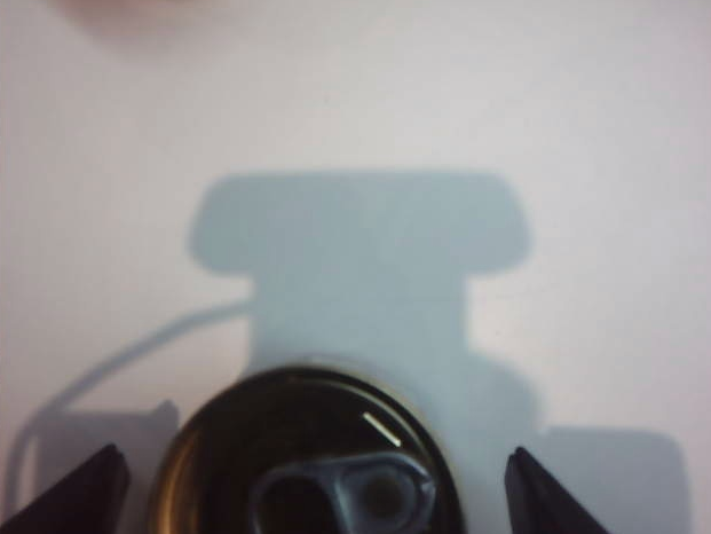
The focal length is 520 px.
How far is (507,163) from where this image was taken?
0.127 m

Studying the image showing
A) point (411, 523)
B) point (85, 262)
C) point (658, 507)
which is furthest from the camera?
point (85, 262)

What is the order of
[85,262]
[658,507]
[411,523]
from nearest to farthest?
[411,523] → [658,507] → [85,262]

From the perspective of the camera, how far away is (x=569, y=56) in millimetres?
127

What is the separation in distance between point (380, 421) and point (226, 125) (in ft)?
0.284

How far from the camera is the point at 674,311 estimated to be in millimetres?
119

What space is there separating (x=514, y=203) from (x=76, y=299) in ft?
0.371

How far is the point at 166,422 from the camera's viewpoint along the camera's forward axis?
5.10 inches

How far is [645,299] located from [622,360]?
0.015 metres

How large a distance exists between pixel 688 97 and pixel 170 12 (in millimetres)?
133

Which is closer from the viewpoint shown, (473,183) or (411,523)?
(411,523)

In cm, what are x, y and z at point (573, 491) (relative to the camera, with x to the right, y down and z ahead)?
(4.9, 5.1, 11.8)

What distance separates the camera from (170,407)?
0.130 m

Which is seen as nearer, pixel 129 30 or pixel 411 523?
pixel 411 523

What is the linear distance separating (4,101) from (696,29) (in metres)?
0.180

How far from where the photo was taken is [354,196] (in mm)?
130

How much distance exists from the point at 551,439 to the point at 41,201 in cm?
14.1

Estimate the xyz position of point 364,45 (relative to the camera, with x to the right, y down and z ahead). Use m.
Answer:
(0.002, -0.057, 0.133)

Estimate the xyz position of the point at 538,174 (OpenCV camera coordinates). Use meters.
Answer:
(0.044, -0.022, 0.126)

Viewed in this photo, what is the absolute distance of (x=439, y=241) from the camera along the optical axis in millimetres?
127

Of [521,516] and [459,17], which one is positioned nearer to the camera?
[521,516]

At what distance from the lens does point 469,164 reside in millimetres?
128

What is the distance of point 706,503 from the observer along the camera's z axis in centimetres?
11.5
